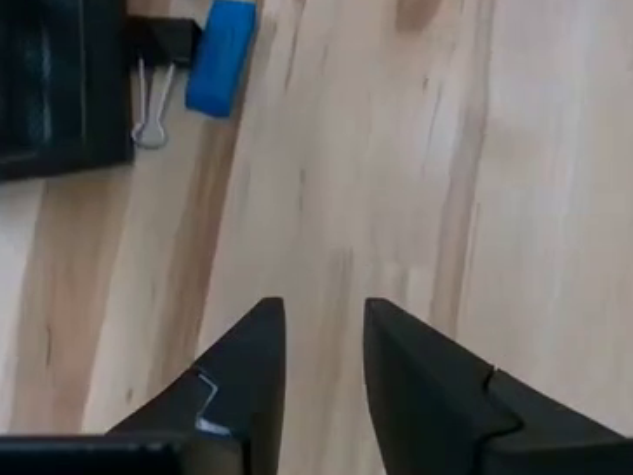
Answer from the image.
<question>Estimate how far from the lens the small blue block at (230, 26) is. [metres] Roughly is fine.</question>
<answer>0.24 metres</answer>
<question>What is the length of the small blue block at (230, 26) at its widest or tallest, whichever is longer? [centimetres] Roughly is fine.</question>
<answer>5 centimetres</answer>
